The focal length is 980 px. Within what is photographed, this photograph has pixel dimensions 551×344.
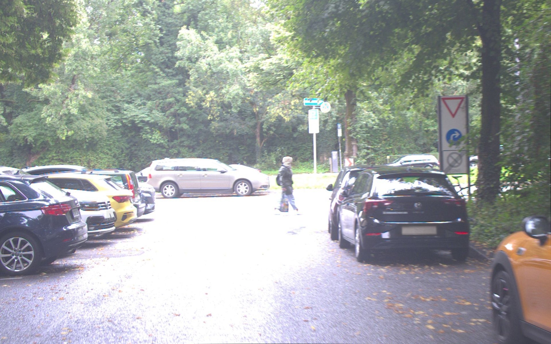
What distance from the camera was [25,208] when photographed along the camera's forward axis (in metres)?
13.6

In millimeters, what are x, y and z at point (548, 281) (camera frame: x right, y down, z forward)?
(1926, 787, 6884)

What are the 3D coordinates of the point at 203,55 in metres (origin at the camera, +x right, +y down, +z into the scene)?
(-5.03, -8.04, 70.45)

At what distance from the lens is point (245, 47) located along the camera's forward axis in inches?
2775

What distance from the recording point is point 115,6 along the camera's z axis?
67.5 meters

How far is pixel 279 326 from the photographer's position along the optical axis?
8.95 meters

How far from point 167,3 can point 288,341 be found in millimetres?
71297

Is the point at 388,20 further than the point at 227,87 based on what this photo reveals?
No

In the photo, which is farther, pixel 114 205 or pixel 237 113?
pixel 237 113

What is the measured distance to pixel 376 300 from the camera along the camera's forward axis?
34.2ft

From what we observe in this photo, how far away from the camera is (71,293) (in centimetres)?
1119

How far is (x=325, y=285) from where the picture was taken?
1192cm

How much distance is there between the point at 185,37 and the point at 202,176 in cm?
4239

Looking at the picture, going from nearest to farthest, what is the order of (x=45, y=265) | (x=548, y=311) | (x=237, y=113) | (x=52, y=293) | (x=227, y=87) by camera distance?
(x=548, y=311)
(x=52, y=293)
(x=45, y=265)
(x=227, y=87)
(x=237, y=113)

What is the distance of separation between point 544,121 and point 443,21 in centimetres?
847

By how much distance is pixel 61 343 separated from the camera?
8.07 metres

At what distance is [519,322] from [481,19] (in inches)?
550

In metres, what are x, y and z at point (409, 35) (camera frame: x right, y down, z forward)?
(3.08, -3.01, 22.29)

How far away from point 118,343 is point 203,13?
2835 inches

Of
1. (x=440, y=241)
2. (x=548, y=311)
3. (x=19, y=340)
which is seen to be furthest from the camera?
(x=440, y=241)

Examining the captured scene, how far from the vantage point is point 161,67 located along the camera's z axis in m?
77.9

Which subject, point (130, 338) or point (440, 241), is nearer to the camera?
point (130, 338)

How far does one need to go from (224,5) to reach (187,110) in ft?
29.8
